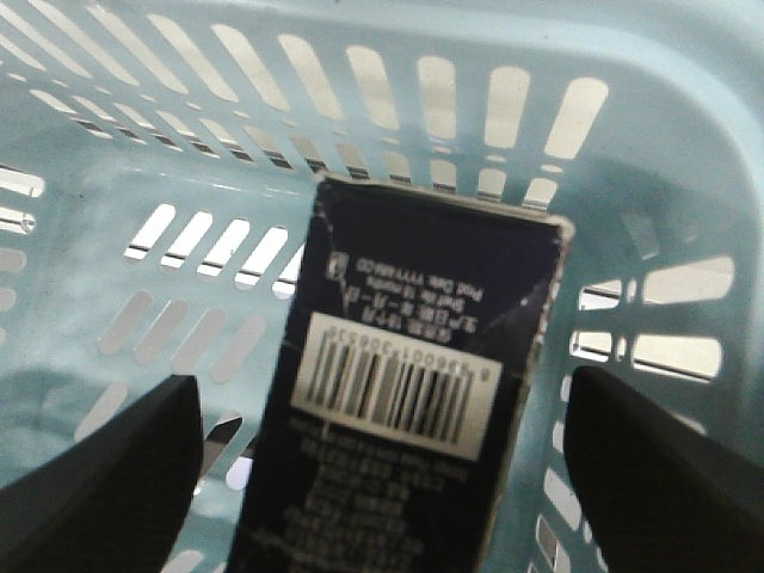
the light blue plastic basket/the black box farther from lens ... light blue plastic basket
